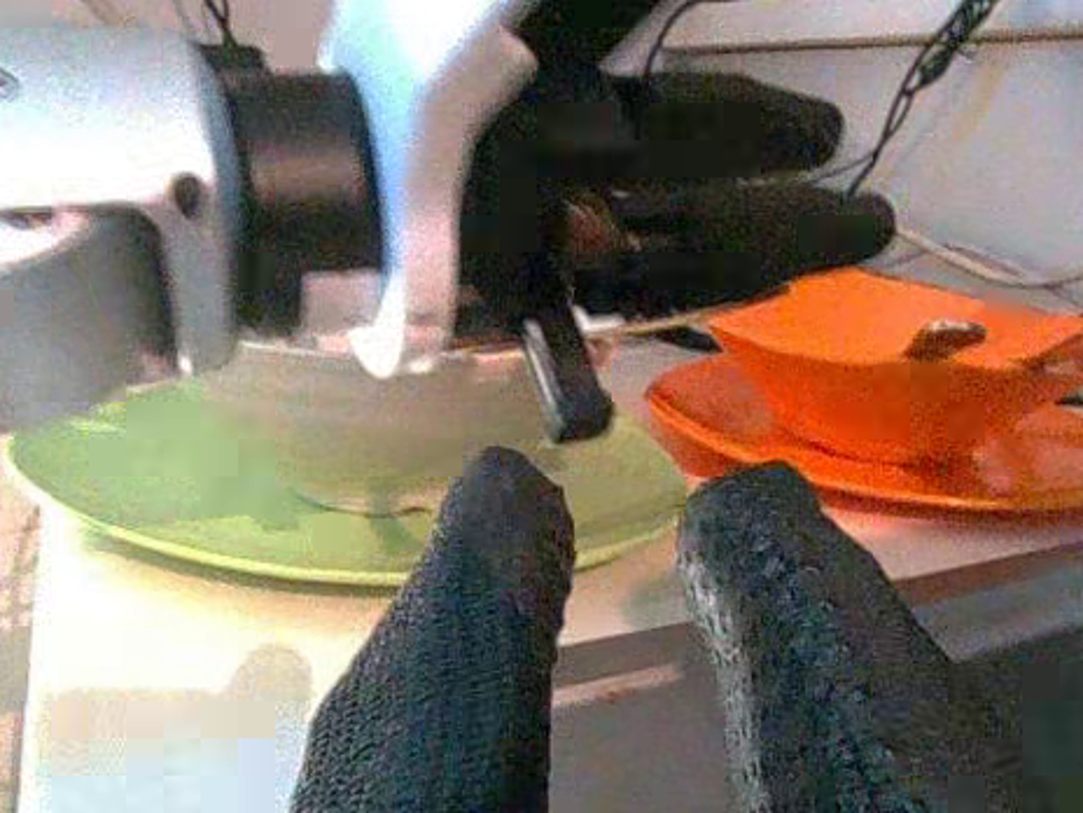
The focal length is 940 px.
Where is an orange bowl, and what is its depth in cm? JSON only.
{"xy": [820, 391], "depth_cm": 36.6}
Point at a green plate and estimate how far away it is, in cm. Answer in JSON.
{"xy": [145, 468], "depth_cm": 34.2}
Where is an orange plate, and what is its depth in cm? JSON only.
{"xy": [1065, 461], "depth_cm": 38.9}
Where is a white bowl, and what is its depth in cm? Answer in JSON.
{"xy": [365, 445], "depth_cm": 28.4}
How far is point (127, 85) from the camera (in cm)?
14.3
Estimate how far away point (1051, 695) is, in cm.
29.8
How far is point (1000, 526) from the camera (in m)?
0.359
